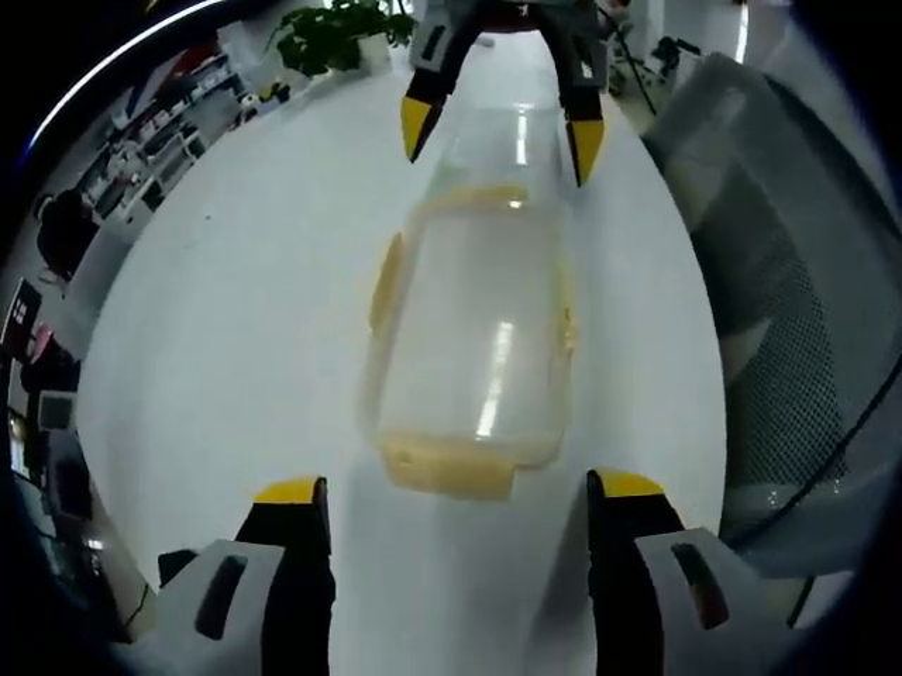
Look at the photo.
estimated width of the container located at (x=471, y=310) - 127 millimetres.
